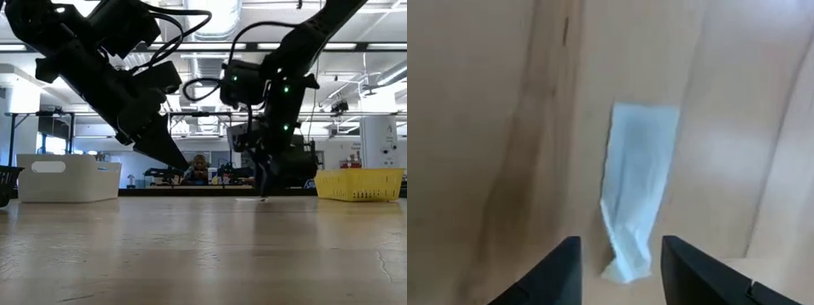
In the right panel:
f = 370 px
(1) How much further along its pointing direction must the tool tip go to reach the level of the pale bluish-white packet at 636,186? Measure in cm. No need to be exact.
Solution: 2 cm
